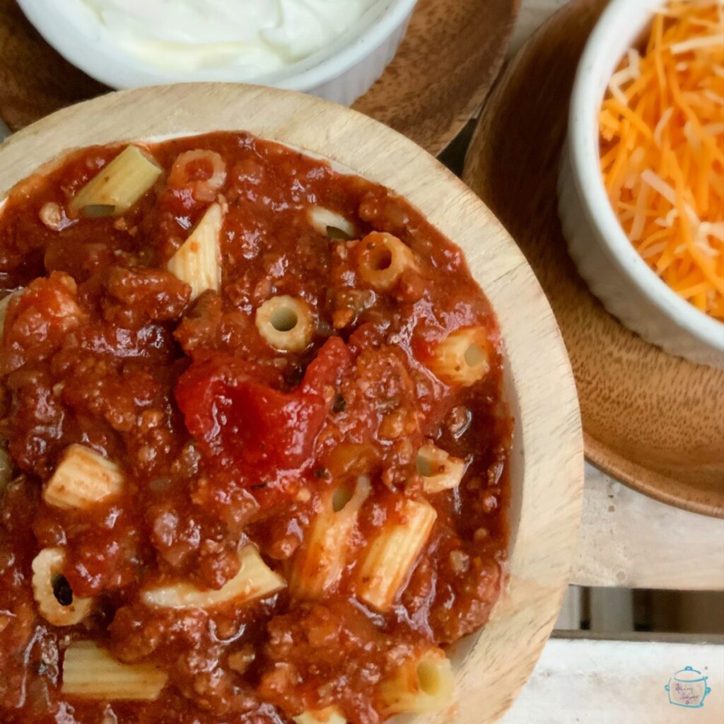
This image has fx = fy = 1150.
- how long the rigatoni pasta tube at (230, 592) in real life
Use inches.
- approximately 1.1 inches
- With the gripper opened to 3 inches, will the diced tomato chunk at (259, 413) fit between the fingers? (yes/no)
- yes
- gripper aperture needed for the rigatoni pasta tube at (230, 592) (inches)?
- approximately 0.4 inches
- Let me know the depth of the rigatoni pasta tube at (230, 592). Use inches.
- approximately 9.0 inches
